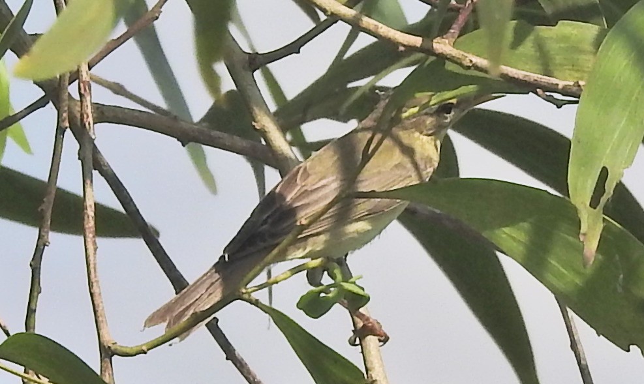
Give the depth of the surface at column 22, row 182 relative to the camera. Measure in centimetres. approximately 42 cm
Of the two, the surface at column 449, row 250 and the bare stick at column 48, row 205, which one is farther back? the surface at column 449, row 250
